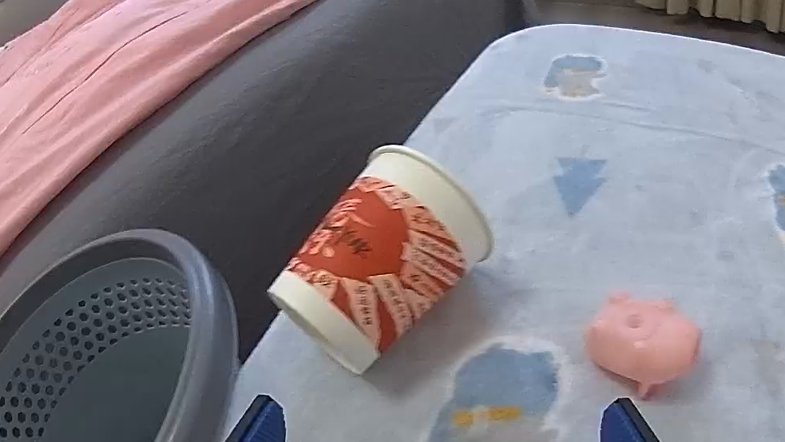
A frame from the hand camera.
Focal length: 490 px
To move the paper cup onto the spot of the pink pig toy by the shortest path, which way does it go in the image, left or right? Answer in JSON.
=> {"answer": "right"}
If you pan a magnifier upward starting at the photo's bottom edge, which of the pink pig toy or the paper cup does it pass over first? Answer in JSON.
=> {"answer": "the pink pig toy"}
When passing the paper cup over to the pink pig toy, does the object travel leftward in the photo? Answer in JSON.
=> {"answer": "no"}
